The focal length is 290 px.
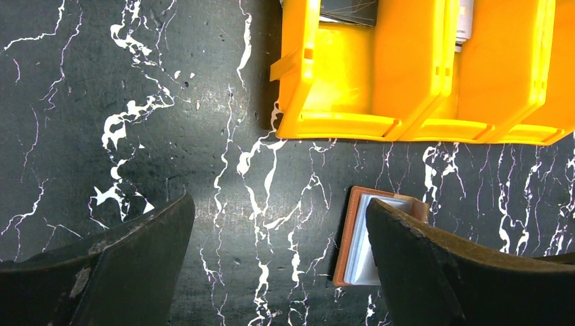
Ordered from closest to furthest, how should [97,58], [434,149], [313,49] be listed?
[313,49] < [97,58] < [434,149]

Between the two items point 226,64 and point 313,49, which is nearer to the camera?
point 313,49

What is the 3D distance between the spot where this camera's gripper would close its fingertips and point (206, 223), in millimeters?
130

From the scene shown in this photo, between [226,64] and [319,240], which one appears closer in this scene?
[226,64]

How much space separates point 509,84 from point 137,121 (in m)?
0.348

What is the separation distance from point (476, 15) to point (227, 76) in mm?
283

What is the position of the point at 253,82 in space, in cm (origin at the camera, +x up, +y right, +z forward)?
(7.4, -2.6, 26.0)

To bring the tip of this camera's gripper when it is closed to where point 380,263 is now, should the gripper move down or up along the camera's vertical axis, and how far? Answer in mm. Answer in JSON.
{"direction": "down", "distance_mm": 24}

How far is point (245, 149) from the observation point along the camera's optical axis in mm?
263

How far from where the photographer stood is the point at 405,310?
3.96 inches

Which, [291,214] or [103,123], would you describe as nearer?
[103,123]

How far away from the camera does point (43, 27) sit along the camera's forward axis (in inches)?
8.06

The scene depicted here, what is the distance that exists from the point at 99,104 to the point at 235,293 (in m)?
0.198

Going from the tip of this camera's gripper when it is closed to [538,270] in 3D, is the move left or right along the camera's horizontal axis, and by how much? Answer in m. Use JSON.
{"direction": "right", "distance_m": 0.047}

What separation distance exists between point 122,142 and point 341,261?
0.769 feet

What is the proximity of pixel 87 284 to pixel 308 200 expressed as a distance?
233 millimetres

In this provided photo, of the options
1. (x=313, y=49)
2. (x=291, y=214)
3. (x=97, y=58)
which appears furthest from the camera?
(x=291, y=214)

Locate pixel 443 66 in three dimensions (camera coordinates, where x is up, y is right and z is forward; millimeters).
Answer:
(78, 128, 230)

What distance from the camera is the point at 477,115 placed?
1.047ft

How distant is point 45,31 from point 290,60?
0.175 metres

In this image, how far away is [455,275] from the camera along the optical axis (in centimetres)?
7.2

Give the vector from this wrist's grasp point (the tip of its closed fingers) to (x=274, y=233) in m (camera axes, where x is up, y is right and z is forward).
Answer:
(-0.047, -0.005, 0.131)

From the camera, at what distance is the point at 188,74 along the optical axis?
24.1cm

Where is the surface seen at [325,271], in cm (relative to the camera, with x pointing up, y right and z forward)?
(-10.9, 4.5, 30.4)

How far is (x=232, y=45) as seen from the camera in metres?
0.250

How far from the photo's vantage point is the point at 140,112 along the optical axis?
231 mm

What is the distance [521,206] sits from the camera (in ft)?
1.325
